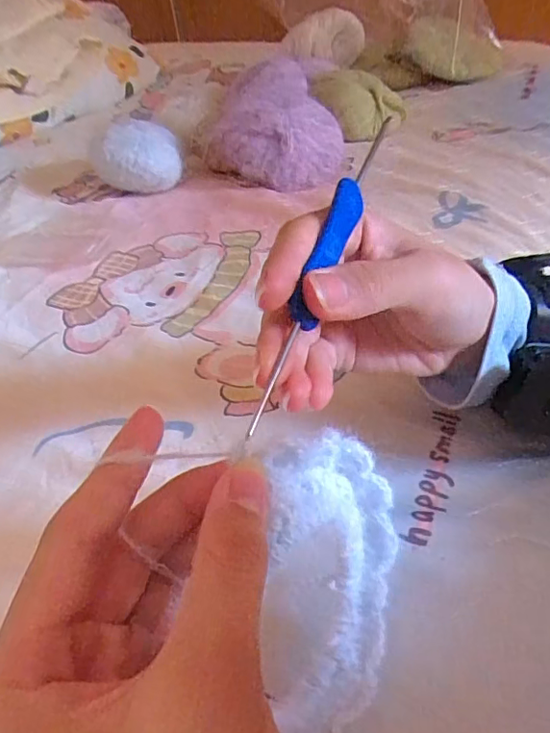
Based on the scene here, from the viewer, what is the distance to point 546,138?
522 millimetres

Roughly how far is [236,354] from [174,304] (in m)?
0.081

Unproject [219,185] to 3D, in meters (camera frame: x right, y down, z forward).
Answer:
(-0.057, -0.187, 0.553)

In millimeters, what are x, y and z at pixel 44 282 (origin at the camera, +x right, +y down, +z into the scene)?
(-188, -69, 437)

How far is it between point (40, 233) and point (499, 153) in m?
0.432

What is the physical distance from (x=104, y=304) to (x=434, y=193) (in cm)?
28.4

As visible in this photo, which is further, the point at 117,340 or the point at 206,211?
the point at 206,211

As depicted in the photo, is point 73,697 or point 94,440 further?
point 94,440

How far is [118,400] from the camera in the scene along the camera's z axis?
1.033ft

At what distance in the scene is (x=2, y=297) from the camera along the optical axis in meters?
0.424

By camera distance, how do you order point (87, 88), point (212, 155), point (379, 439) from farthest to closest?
point (87, 88) > point (212, 155) > point (379, 439)

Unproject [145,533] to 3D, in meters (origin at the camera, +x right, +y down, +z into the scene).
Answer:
(-0.036, 0.047, 0.150)

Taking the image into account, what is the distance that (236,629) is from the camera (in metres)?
0.114

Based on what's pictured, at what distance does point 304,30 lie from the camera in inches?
27.41

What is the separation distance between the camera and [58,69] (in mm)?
800

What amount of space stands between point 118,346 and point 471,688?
0.274 meters

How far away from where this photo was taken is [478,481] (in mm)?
242

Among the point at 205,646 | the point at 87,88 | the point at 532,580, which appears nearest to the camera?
the point at 205,646

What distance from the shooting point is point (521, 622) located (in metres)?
0.202

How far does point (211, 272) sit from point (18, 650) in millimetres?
324

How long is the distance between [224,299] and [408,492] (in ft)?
0.656

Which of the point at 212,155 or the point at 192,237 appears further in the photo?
the point at 212,155

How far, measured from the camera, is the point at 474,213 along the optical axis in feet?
1.375
